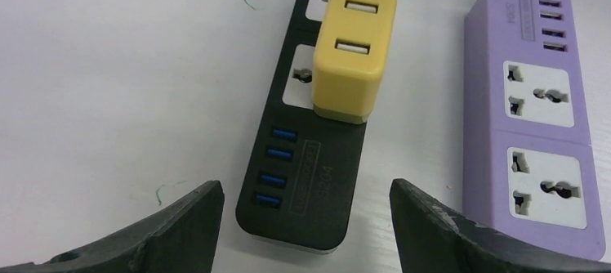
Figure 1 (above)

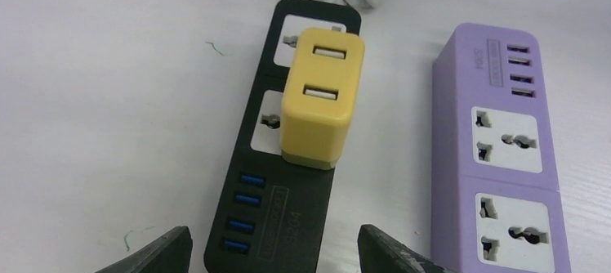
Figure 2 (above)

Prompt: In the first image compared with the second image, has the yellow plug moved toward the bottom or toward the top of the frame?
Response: toward the top

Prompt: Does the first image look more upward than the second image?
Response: no

